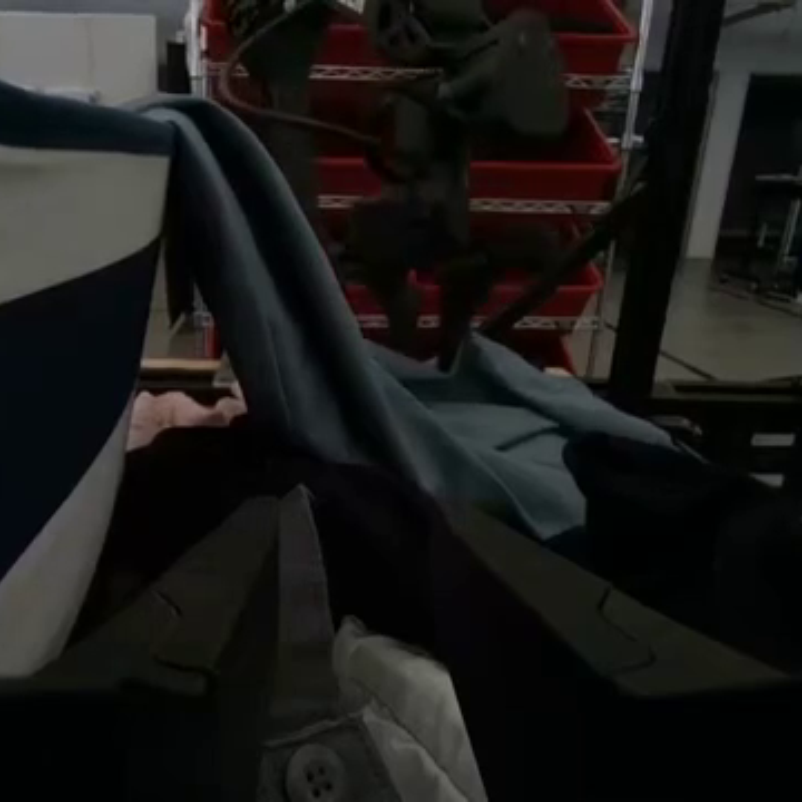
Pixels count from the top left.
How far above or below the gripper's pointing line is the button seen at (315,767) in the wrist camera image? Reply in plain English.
It's 0.092m down.
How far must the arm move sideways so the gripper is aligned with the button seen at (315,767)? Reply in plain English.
Roughly 0.006m to the left for the button seen at (315,767).
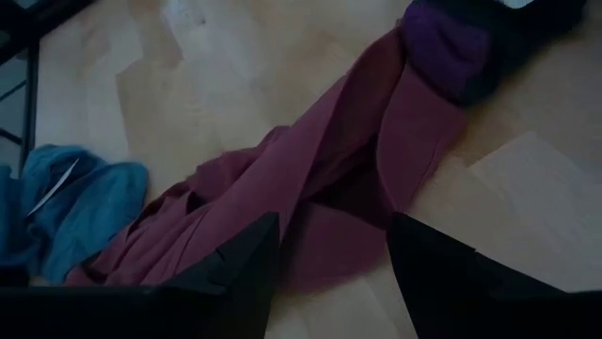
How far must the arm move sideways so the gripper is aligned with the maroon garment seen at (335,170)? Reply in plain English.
Roughly 0.007m to the right for the maroon garment seen at (335,170).
